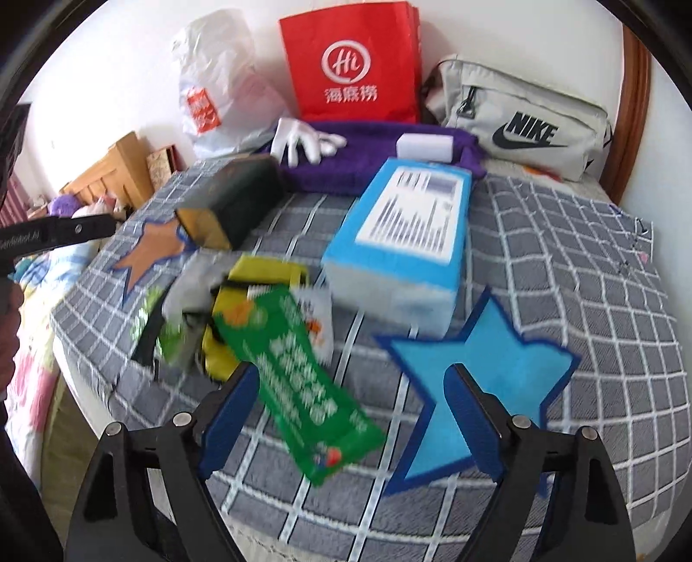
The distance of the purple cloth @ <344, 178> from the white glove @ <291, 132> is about 7.6 in.
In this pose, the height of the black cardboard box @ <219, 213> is 2.4 in.
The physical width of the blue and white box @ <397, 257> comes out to 3.4 in.
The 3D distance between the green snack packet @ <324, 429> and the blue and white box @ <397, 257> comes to 4.6 in.
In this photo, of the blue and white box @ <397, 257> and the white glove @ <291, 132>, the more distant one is the white glove.
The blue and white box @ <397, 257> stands 2.3 in high.
